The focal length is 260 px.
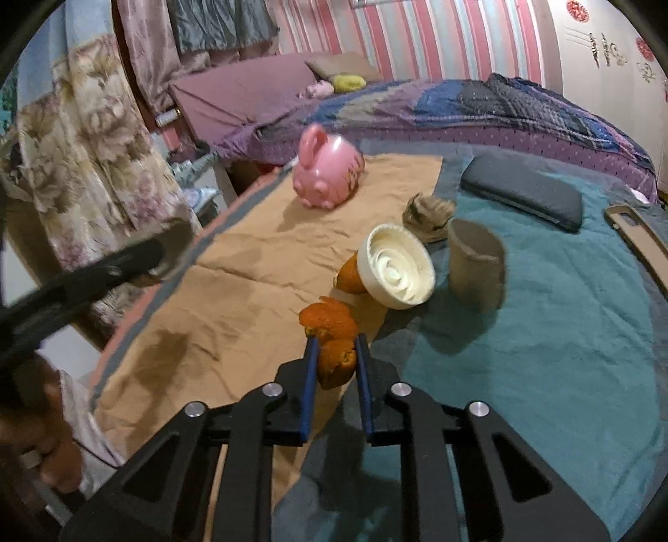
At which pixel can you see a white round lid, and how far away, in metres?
(397, 266), 0.178 metres

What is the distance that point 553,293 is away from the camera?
0.142 metres

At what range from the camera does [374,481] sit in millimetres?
95

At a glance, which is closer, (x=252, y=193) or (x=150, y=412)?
(x=150, y=412)

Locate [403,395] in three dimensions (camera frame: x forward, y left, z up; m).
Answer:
(0.072, -0.021, -0.038)

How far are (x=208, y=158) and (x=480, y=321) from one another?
142.1cm

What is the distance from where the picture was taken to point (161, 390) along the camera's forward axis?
0.159m

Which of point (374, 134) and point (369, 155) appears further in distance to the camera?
point (374, 134)

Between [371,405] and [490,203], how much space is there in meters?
0.251

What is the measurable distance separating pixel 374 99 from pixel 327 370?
1121 millimetres

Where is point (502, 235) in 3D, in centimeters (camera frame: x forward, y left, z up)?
(19.9, -15.4, 3.5)

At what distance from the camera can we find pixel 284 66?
63.98 inches

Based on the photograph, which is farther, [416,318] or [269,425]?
[416,318]

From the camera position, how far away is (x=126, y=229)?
0.367 metres

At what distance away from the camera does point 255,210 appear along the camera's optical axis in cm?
33.4

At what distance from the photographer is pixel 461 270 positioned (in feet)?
0.467

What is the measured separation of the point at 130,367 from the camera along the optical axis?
0.590 ft

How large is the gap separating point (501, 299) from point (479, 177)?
17.2cm

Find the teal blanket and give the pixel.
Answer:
(563,355)

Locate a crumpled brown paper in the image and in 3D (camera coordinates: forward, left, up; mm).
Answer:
(428,212), at (202, -79, 52)
